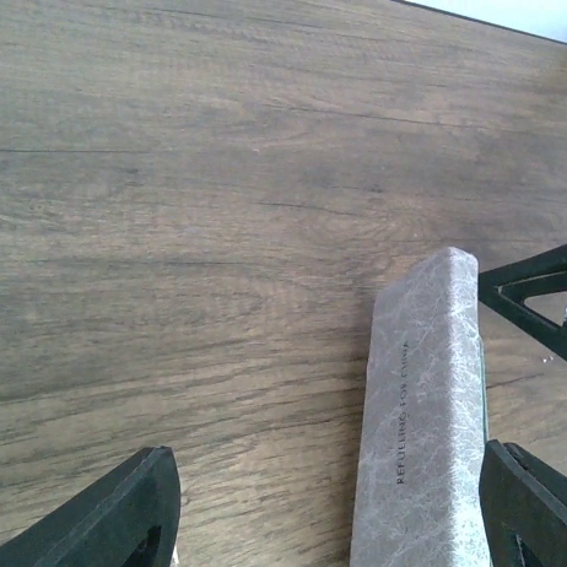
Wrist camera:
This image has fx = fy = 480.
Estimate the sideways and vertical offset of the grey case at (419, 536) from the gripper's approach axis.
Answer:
Right by 1.3 inches, down by 3.4 inches.
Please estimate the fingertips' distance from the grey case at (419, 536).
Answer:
4.3 inches.
